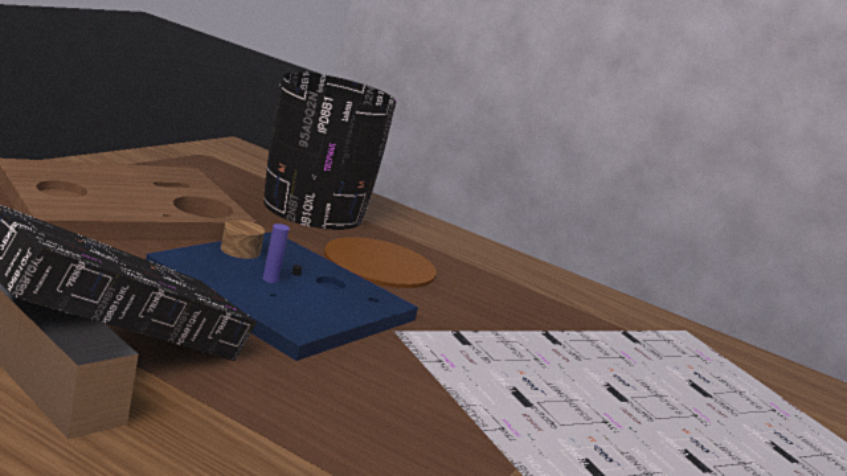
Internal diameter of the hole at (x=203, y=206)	5.0 cm
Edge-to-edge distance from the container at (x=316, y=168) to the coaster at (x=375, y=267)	2.6 cm
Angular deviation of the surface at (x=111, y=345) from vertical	90 degrees
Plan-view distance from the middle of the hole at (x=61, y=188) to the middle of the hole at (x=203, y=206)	11.2 cm
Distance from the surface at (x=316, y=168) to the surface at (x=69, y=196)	20.7 cm
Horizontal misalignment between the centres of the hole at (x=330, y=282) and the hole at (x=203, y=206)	15.1 cm
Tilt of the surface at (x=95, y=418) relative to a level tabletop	90 degrees
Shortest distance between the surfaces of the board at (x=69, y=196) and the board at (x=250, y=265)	1.2 cm
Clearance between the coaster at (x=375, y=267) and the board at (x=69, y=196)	5.9 cm
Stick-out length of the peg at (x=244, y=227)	1.9 cm
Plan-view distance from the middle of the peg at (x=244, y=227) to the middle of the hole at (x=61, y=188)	15.5 cm
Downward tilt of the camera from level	18 degrees
